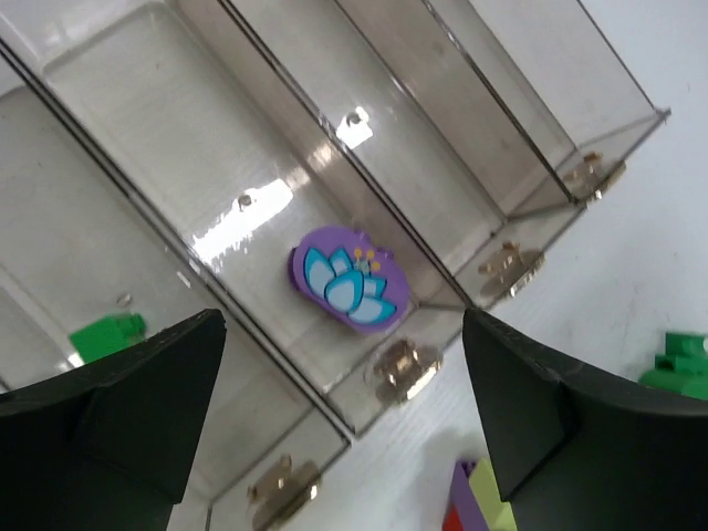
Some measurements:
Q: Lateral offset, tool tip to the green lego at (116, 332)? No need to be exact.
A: 0.10 m to the left
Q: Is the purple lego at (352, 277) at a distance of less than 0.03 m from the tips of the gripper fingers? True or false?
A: false
